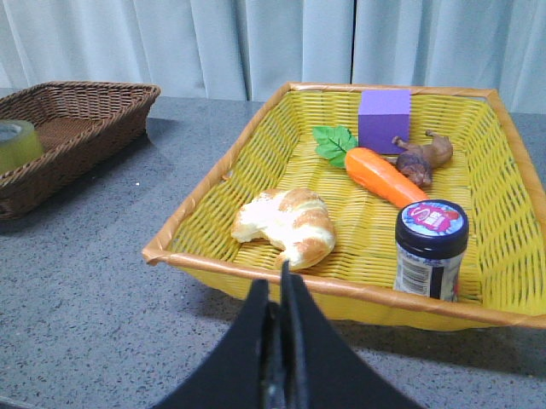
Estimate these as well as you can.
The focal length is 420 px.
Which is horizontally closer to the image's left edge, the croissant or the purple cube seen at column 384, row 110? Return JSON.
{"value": "the croissant"}

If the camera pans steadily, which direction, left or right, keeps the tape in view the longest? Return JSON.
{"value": "left"}

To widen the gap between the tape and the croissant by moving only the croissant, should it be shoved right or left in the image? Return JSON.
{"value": "right"}

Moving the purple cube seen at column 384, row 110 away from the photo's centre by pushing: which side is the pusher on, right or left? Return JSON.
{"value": "left"}

